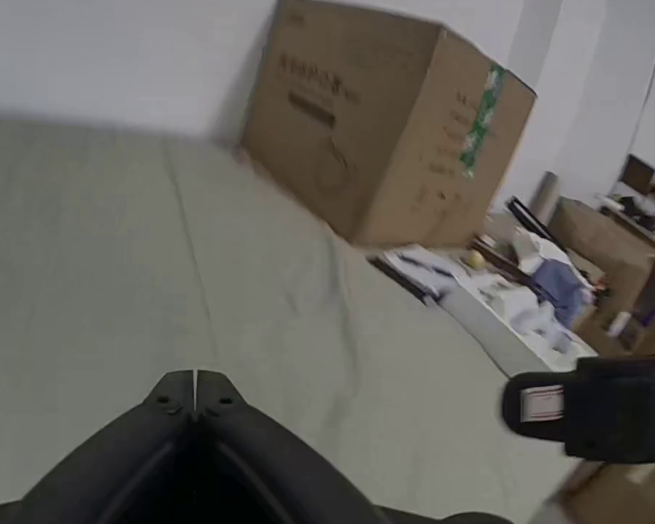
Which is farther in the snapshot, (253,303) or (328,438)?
(253,303)

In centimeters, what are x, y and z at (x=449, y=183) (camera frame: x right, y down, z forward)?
(30.7, -18.0, 100.3)

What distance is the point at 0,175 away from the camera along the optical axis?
0.55 meters

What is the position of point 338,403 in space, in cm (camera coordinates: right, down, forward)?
(2.0, 17.0, 49.2)

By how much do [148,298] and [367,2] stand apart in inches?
50.77

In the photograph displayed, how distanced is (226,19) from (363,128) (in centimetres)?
54.6

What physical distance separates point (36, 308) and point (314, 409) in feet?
1.11

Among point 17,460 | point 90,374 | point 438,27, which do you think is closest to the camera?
point 17,460

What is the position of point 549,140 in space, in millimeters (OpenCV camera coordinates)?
(1554, -727, 2551)

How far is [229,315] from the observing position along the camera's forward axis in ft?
1.77

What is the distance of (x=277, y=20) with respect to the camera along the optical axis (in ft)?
3.60

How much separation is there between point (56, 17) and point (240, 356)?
0.92 metres

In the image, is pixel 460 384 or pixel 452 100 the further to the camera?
pixel 452 100

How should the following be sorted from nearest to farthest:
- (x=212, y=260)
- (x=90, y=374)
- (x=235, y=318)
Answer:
(x=90, y=374) → (x=235, y=318) → (x=212, y=260)

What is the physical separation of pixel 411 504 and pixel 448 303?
46.6 cm

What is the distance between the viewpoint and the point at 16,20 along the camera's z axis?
0.67 meters

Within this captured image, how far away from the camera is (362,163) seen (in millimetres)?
896

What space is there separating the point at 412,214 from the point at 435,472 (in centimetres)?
63.2

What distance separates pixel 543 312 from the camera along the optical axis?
2.601 ft

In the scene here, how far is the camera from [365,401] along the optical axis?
515mm

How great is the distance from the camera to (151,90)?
1.01 m

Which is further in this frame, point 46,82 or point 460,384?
point 46,82

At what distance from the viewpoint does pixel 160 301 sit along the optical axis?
0.50 metres
